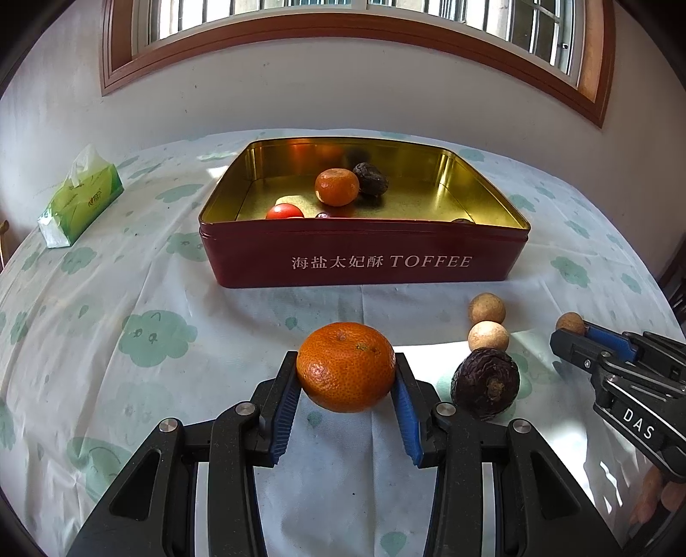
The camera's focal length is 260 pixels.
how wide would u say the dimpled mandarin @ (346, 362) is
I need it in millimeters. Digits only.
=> 39
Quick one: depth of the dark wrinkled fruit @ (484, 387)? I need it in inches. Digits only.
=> 4.3
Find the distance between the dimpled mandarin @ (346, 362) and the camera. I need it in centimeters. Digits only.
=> 9.5
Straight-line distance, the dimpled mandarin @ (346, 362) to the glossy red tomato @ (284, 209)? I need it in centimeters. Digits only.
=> 13.6
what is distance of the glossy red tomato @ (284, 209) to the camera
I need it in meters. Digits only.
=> 0.188
